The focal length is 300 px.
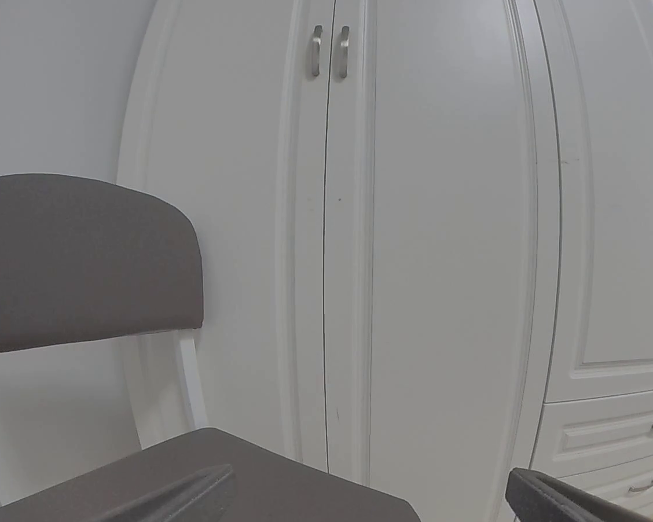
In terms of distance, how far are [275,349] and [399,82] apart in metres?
0.483

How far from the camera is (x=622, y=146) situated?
0.414 meters

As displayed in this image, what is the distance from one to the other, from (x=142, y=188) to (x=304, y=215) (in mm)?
307

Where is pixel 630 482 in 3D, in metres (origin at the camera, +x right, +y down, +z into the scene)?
(0.729, 0.499, 0.359)

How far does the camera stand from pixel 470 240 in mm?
443

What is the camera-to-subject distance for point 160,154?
512 millimetres

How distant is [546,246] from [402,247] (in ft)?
0.823

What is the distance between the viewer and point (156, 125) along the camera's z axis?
1.695ft

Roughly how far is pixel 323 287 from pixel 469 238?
242mm

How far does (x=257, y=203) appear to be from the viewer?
0.484 m

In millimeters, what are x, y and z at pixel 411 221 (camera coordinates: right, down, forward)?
(129, -63, 455)

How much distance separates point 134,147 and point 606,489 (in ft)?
4.074

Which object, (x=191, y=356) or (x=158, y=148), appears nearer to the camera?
(x=191, y=356)

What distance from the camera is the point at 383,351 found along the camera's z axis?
45.2 cm

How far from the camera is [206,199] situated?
0.495 metres

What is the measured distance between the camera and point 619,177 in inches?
16.26

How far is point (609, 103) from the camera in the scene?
1.378 feet

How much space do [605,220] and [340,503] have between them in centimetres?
62.4

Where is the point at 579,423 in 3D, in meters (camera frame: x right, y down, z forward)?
(0.487, 0.296, 0.395)

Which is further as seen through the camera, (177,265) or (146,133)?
(146,133)

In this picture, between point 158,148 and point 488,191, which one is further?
point 158,148
